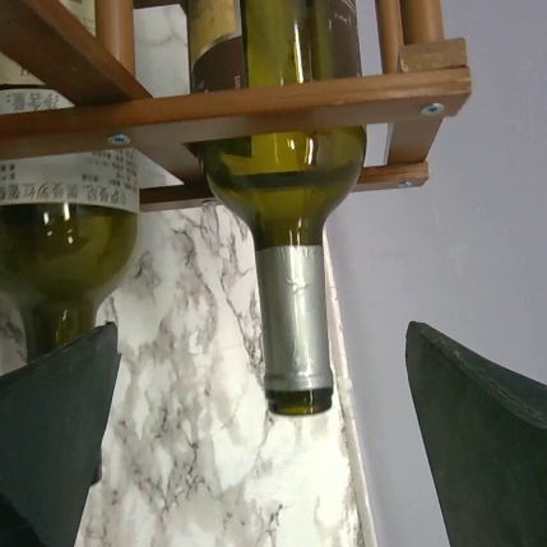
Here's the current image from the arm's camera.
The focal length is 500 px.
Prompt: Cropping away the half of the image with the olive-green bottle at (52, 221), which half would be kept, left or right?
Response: Right

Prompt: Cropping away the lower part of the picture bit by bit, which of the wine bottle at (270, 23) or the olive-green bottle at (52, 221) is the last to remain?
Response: The wine bottle

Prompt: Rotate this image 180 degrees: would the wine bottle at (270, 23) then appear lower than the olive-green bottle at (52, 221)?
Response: Yes

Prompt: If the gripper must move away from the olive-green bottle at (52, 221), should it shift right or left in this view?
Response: Right

